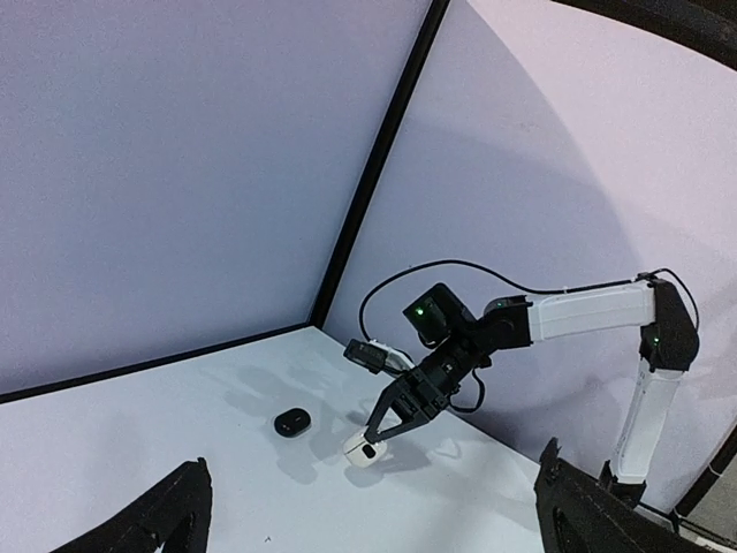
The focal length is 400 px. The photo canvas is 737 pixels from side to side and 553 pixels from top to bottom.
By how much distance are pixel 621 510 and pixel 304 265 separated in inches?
33.42

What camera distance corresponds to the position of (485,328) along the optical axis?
48.0 cm

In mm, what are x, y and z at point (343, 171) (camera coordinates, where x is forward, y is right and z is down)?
(837, -35, -232)

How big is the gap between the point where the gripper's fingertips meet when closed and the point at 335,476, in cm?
49.1

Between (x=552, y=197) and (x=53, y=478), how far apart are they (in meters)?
0.93

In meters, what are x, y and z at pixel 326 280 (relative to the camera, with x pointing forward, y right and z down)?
(0.986, -0.084, 0.006)

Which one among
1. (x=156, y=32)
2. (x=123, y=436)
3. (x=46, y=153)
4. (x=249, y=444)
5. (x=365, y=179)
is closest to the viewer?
(x=46, y=153)

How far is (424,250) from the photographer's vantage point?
0.87 m

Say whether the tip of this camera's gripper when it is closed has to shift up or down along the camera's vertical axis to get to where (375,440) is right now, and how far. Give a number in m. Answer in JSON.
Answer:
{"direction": "down", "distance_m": 0.150}

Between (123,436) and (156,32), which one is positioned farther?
(123,436)

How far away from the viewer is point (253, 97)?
0.55 metres

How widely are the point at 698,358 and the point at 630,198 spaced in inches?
13.91

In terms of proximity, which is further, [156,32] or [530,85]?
[530,85]

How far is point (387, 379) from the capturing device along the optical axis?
2.784 ft

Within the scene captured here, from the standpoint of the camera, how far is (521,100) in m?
0.72

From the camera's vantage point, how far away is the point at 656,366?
40.2 centimetres

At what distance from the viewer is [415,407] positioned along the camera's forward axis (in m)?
0.47

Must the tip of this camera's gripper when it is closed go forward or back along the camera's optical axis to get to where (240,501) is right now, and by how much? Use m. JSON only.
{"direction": "forward", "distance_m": 0.328}

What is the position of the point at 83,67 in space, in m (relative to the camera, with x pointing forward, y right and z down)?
(0.323, -0.310, -0.236)

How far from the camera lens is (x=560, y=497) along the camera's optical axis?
80 millimetres

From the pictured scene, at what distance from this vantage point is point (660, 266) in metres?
0.62

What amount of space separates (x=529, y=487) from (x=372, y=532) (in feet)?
1.15

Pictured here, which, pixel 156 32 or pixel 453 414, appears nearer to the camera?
pixel 156 32

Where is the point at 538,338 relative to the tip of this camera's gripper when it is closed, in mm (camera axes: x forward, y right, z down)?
(373, 224, 22)

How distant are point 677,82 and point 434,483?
0.89 meters

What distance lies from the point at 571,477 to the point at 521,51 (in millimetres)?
876

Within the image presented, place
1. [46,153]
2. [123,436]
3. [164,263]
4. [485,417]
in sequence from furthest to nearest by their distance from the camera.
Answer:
[485,417] → [164,263] → [123,436] → [46,153]
